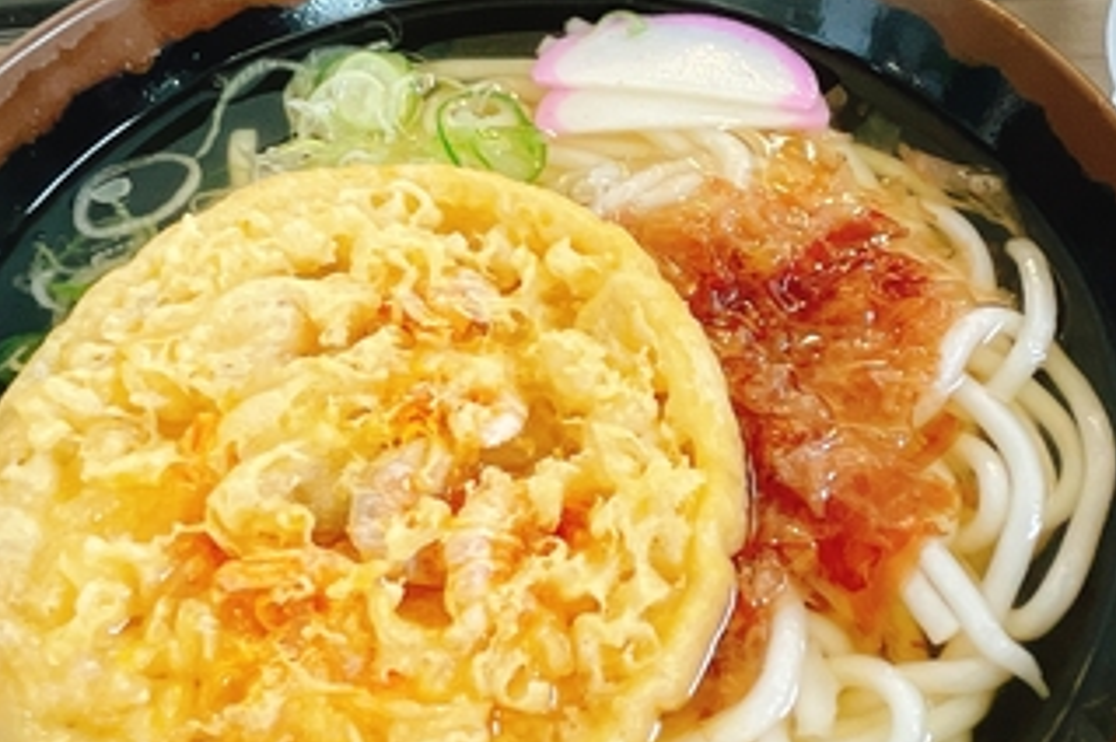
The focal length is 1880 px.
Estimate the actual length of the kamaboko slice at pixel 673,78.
4.5 centimeters.
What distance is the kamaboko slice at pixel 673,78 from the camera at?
29.8 centimeters.
